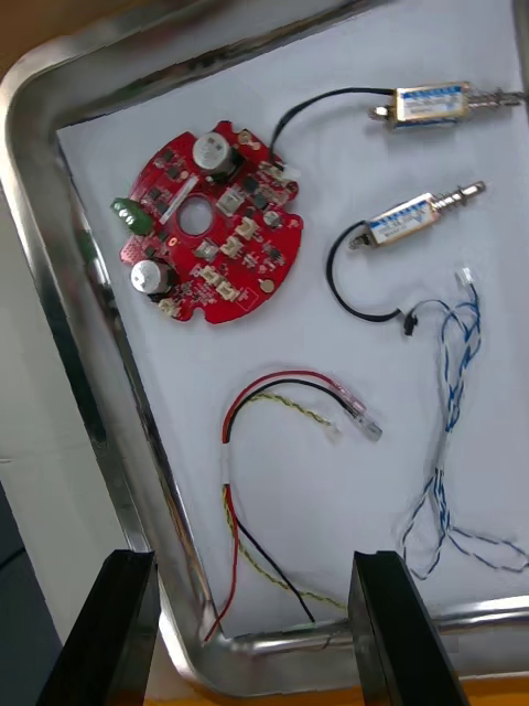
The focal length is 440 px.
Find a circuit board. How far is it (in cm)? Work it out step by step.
Position in the image: (250, 241)
Endpoints: (154, 156), (269, 297)
Size in the image = sqrt((269 - 154)^2 + (297 - 156)^2) = 182 px
Actual size: about 9.0 cm
Distance = focal length * actual size / size in the image = 440 * 9.0 / 182 = 21.8 cm
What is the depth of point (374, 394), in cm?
22.0
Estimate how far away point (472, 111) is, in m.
0.187
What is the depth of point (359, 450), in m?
0.227
